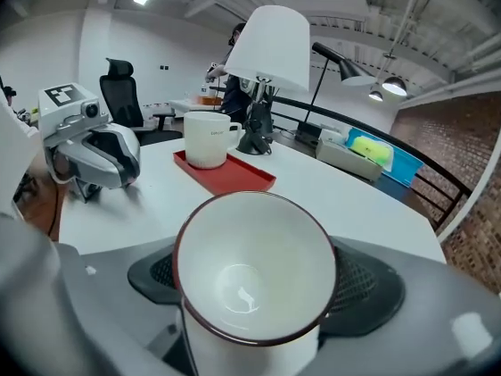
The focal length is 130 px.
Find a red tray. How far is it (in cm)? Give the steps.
Location: (234, 175)
Edges: (185, 171), (274, 179)
Size in the image = √((274 − 185)² + (179 − 171)²) = 89 px
Actual size ≈ 17.2 cm
Distance = focal length × actual size ÷ size in the image = 130 × 17.2 ÷ 89 = 25.1 cm
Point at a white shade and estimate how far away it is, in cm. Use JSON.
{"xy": [272, 48], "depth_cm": 20.1}
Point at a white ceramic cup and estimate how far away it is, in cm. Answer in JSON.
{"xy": [209, 139], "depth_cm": 22.3}
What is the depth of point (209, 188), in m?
0.206
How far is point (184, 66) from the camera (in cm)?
271.8
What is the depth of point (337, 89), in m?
3.645
